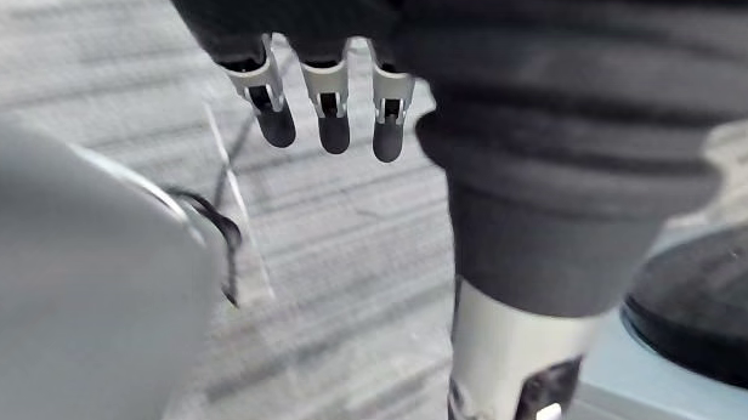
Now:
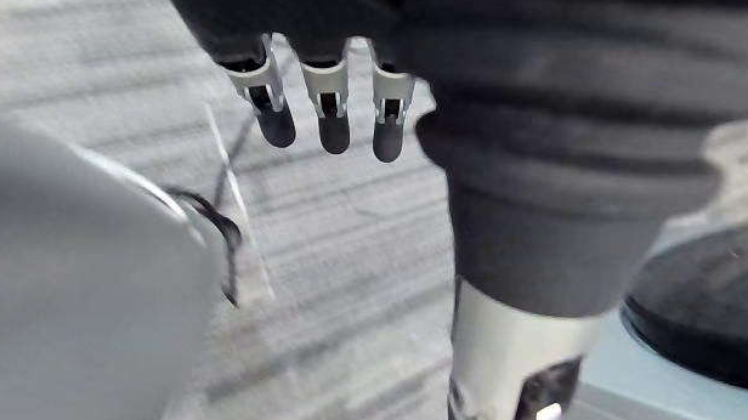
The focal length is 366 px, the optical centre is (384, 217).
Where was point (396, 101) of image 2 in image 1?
on the gripper
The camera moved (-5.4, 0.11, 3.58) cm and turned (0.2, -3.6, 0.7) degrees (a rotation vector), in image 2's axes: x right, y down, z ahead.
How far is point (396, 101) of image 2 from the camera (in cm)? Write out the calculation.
Match in image 1: it moves with the camera, so can't triangulate
Depth ≈ 15.4 cm
